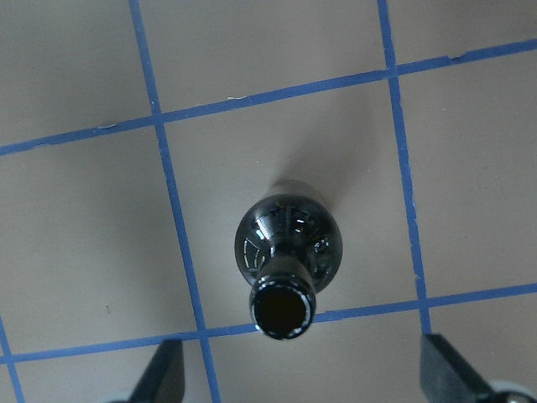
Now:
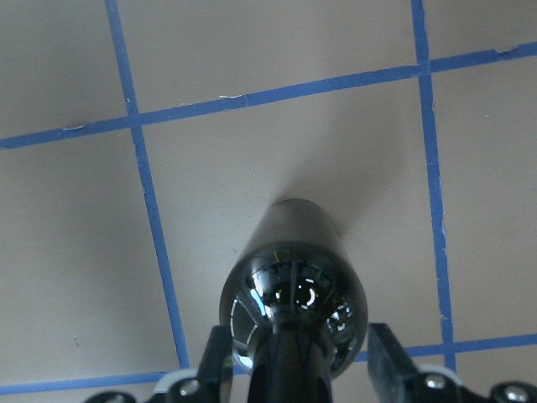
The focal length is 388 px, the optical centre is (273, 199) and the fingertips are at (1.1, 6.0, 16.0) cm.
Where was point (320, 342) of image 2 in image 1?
[306, 261]
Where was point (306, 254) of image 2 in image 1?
[298, 202]
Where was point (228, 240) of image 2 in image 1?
[236, 216]
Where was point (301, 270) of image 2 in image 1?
[294, 213]
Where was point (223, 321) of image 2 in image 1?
[239, 260]
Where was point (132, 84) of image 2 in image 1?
[156, 89]
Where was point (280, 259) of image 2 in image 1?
[277, 206]
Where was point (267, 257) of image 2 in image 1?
[267, 206]
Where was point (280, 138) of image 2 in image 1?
[278, 131]
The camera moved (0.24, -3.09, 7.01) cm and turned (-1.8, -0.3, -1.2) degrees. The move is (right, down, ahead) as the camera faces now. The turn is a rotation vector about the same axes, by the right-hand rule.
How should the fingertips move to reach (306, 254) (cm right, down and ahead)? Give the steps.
Match in image 1: (298, 202)
Lens distortion: small
Without the rotation = (298, 202) rotated by (1.8, 0.3, 1.2) degrees = (300, 190)
Shift in y = 190 − 254 = -64 px
Pixels from centre = 190 − 199 = -9 px
Depth = (focal length × move down − pixels from centre × move ahead) / shift = (388 × (-3.09) − (-9) × 7.01) / (-64) = (-1198.92 − (-63.09)) / (-64) = -1135.83 / (-64) = 17.7 cm
Right of the camera = (x − centre x) × depth / focal length = (306 − 273) × 17.7 / 388 = 1.5 cm
Down from the camera = (y − centre y) × depth / focal length = (254 − 199) × 17.7 / 388 = 2.5 cm
From the fingertips = (right, down, depth) − fingertips = (1.5, 2.5, 17.7) − (1.1, 6.0, 16.0) = (0.4, -3.5, 1.7) cm
Would closing now pinch that exact spot? no
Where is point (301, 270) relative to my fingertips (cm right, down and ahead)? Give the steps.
Match in image 1: (294, 213)
Lens distortion: small
Without the rotation = (294, 213) rotated by (1.8, 0.3, 1.2) degrees = (296, 201)
Shift in y = 201 − 270 = -69 px
Pixels from centre = 201 − 199 = 2 px
Depth = (focal length × move down − pixels from centre × move ahead) / shift = (388 × (-3.09) − 2 × 7.01) / (-69) = (-1198.92 − 14.02) / (-69) = -1212.94 / (-69) = 17.6 cm
Right of the camera = (x − centre x) × depth / focal length = (301 − 273) × 17.6 / 388 = 1.3 cm
Down from the camera = (y − centre y) × depth / focal length = (270 − 199) × 17.6 / 388 = 3.2 cm
From the fingertips = (right, down, depth) − fingertips = (1.3, 3.2, 17.6) − (1.1, 6.0, 16.0) = (0.2, -2.8, 1.6) cm
Would closing now pinch that exact spot? no
